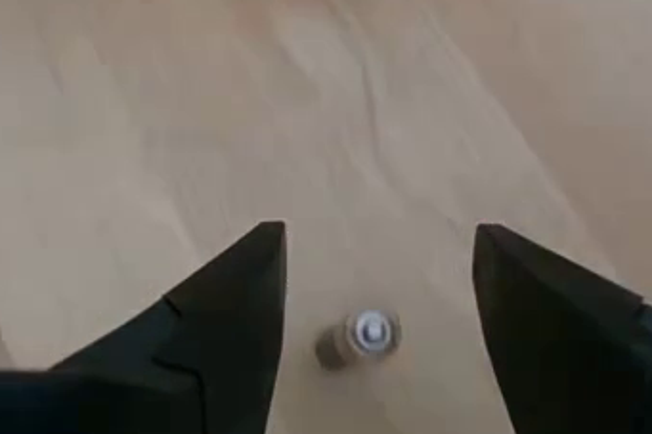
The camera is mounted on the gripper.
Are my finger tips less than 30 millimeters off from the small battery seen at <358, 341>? Yes
